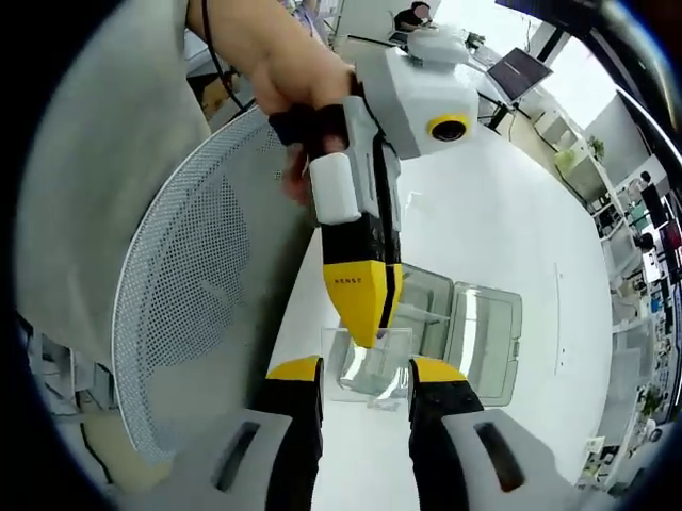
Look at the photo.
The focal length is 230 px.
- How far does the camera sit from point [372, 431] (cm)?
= 23.1
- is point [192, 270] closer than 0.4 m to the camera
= Yep.
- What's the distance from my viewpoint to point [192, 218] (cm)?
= 16.8
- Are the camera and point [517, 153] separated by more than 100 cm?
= Nope.
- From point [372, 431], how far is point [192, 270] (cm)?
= 28.7
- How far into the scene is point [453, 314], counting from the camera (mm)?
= 276
